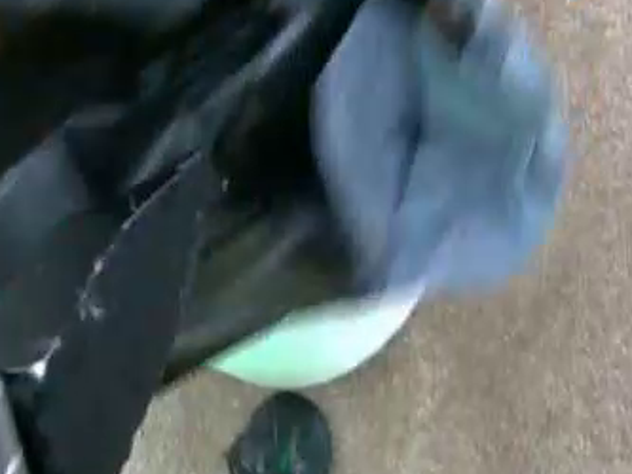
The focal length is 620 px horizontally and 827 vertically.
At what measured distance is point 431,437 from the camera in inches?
14.35

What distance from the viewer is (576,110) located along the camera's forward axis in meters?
0.404

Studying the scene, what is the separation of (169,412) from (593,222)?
284mm

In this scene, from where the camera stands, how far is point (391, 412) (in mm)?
377

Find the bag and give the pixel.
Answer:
[188,78]

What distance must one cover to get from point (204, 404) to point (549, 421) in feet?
0.697

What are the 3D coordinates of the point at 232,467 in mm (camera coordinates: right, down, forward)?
(-47, 101, 389)

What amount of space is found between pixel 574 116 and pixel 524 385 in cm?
14.6

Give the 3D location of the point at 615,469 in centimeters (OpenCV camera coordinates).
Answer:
(16.3, 9.6, 32.6)

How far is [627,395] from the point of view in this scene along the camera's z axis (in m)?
0.336

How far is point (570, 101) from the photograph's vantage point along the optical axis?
40.8 centimetres

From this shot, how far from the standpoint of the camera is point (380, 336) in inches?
14.85

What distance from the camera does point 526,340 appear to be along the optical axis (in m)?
0.364

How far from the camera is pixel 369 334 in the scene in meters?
0.370

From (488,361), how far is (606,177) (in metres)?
0.121
